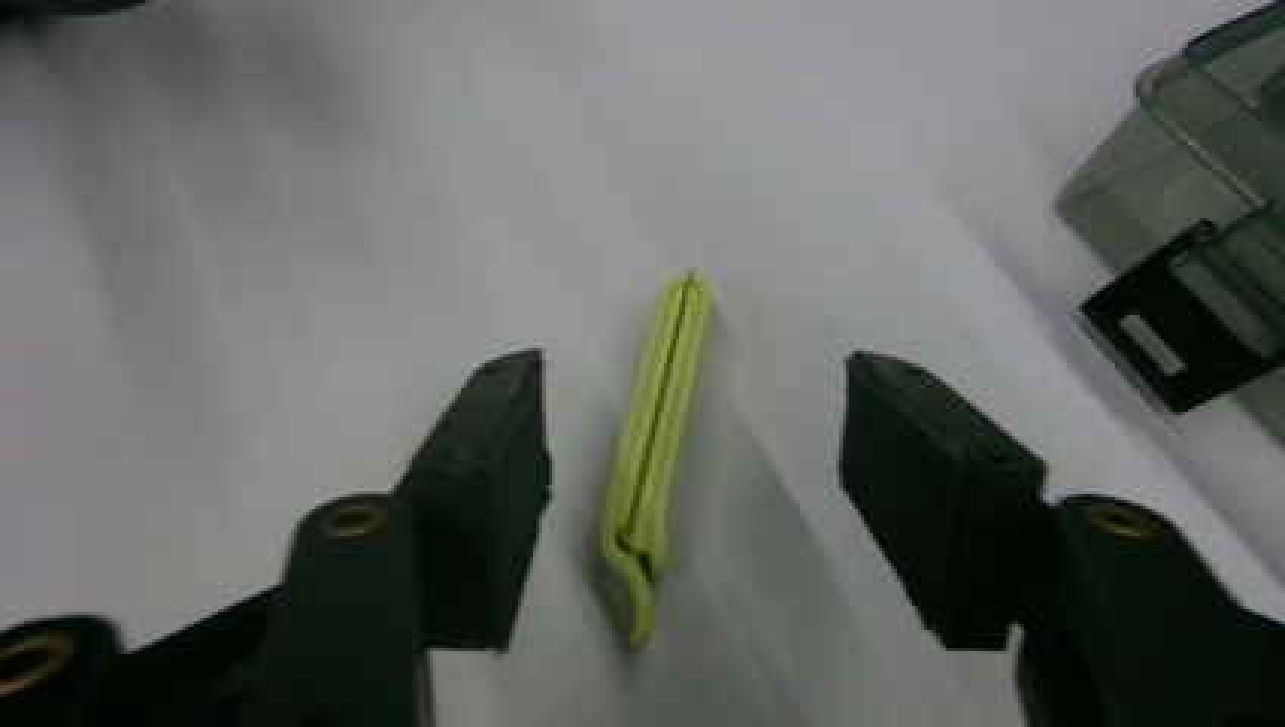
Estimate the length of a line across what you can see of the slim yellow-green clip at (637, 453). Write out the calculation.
True size ≈ 1.1 cm
Endpoints: (615, 450), (678, 461)
Size in pixels = √((678 − 615)² + (461 − 450)²) = 64 px
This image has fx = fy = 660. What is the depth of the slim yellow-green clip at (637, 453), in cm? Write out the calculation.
Distance = focal length × true size ÷ size in pixels = 660 × 1.1 ÷ 64 = 11.3 cm
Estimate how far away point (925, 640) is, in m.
0.112
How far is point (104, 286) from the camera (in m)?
0.139
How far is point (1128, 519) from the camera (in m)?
0.065
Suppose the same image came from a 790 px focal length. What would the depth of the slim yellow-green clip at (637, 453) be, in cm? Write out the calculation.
Distance = focal length × true size ÷ size in pixels = 790 × 1.1 ÷ 64 = 13.6 cm
